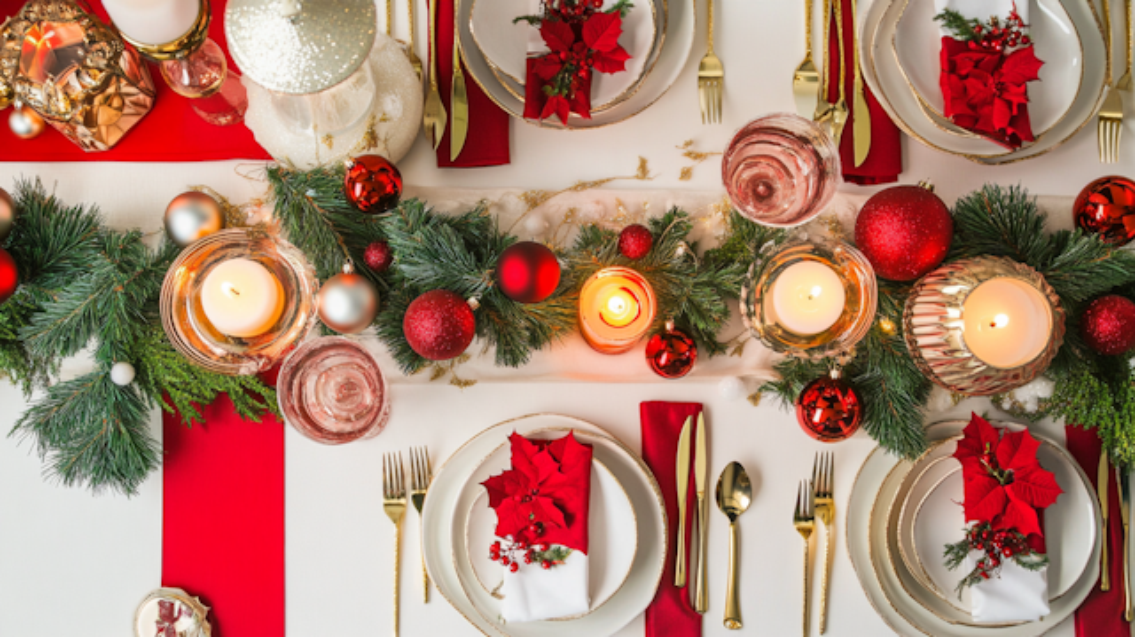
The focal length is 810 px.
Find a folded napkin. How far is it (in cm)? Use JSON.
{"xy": [543, 527], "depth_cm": 86.7}
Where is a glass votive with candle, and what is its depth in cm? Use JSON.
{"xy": [983, 325], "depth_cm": 78.9}
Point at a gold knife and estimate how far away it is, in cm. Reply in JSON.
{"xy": [701, 515], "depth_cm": 91.8}
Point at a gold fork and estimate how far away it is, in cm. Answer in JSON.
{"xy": [419, 497], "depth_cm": 91.6}
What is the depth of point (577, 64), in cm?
85.6
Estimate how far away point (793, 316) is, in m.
0.801
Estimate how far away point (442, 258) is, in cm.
81.7
